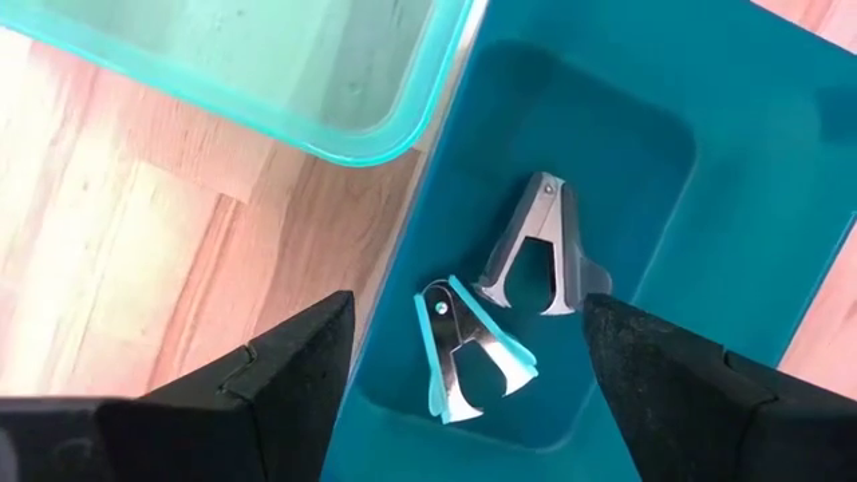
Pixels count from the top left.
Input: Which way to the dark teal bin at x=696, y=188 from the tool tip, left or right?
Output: right
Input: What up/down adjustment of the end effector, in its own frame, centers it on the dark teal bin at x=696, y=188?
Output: 1.4 cm up
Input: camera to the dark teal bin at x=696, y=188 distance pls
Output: 18.9 cm
